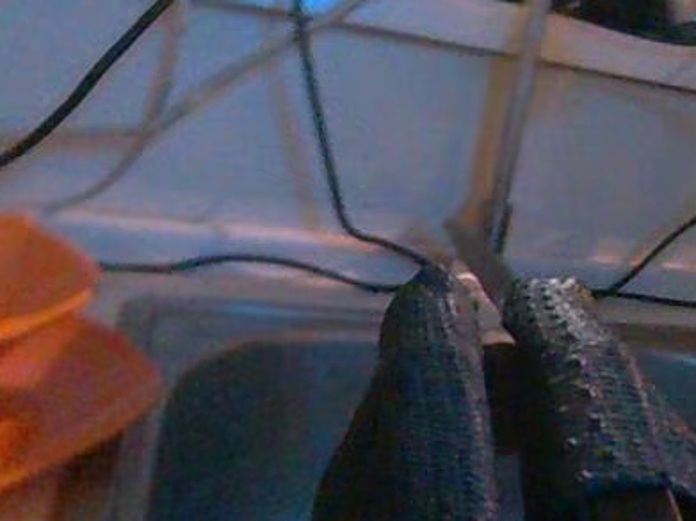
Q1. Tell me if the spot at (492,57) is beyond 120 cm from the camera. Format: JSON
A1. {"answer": false}

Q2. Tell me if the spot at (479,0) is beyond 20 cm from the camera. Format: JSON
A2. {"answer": true}

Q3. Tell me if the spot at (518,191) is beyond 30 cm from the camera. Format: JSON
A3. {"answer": true}

